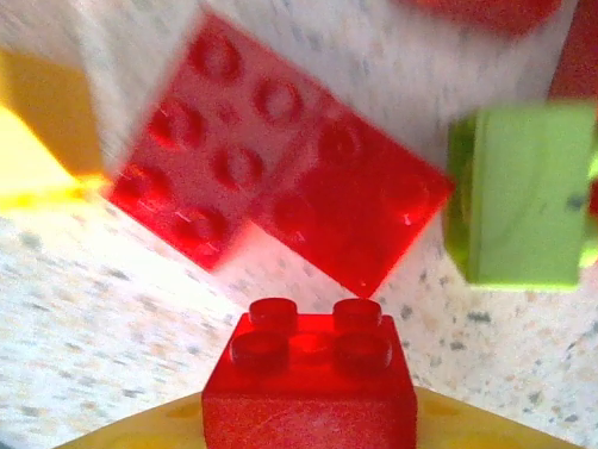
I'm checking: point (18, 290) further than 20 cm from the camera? No
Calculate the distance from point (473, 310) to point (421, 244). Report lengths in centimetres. ~2.1 cm
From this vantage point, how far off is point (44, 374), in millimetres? ~139 mm
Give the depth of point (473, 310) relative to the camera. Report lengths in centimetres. ~11.4 cm
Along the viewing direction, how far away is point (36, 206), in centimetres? ~12.3 cm
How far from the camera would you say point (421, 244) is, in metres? ~0.114 m
